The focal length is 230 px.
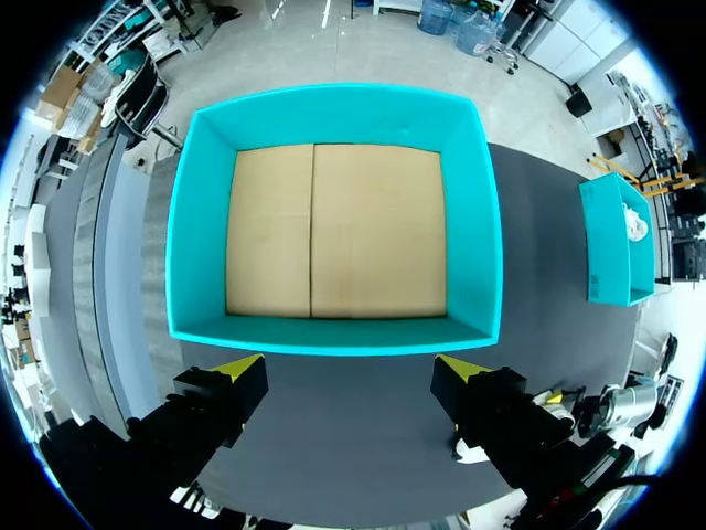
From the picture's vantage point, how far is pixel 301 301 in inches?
13.35

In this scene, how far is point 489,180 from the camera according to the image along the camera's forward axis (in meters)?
0.209

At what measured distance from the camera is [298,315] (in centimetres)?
33.9

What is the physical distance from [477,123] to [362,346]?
28.6 cm

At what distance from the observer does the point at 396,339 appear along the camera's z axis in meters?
0.233

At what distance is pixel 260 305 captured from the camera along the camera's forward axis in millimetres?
340

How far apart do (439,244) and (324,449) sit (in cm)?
42.6

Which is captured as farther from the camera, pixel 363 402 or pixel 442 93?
pixel 363 402

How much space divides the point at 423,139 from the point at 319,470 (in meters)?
0.647

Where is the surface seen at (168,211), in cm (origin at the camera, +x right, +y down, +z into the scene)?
(-36.4, -11.8, 34.8)

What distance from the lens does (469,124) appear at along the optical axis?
0.735 feet

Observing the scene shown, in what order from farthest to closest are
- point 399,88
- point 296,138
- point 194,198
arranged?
point 296,138 → point 194,198 → point 399,88

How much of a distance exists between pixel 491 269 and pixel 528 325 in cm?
25.5

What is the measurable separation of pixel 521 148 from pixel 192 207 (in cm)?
102.7

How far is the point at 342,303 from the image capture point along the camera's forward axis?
0.342 m

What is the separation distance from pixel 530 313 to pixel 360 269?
34.1 cm

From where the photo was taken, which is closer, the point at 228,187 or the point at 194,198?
the point at 194,198

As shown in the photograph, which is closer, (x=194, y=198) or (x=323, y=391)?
(x=194, y=198)

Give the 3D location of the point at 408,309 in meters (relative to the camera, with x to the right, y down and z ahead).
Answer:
(0.087, 0.059, 0.343)

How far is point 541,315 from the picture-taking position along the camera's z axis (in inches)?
13.66

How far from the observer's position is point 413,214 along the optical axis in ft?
1.129

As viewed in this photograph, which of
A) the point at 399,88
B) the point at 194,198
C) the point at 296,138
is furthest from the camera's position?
the point at 296,138

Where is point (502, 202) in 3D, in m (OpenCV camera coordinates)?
(0.275, -0.124, 0.347)
